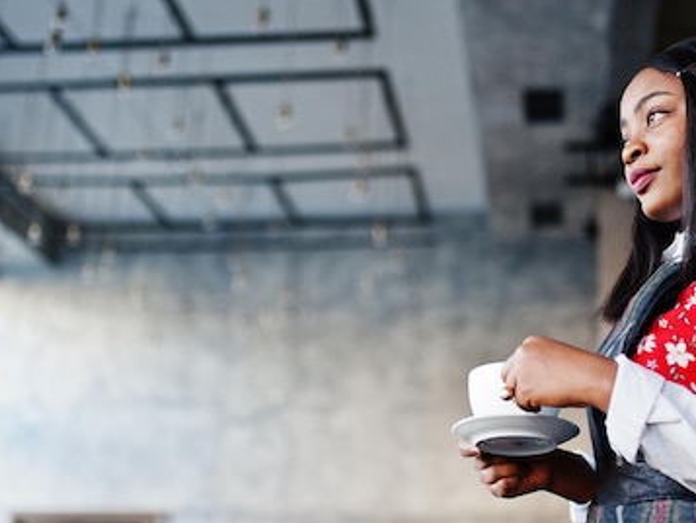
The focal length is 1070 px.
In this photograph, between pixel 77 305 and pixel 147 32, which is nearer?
pixel 147 32

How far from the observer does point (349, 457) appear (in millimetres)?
10068

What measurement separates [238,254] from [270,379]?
1374 mm

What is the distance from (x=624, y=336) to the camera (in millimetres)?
1273

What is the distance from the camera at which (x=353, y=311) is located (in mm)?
10583

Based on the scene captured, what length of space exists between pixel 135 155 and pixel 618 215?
13.7ft

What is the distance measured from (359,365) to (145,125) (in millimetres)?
3125

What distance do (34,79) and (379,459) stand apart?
4527 millimetres

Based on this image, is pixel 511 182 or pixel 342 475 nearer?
pixel 511 182

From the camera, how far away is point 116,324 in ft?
35.9

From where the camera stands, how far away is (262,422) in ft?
34.0

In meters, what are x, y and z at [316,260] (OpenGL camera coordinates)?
(-0.31, 0.01, -10.84)

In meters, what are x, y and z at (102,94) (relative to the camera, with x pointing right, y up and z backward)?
(-1.90, 1.29, -8.43)

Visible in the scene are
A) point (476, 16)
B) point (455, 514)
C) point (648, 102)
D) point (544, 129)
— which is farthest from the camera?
point (455, 514)

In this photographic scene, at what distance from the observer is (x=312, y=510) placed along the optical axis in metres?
9.95

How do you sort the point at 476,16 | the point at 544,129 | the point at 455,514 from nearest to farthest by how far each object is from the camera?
the point at 476,16 → the point at 544,129 → the point at 455,514

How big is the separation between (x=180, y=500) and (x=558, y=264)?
423cm

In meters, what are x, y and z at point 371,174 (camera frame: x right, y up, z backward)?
(0.21, 0.77, -9.57)

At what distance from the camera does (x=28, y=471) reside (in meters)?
10.5

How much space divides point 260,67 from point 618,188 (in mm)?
2783

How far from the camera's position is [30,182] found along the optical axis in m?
9.95

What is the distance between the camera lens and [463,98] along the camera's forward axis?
8232 mm
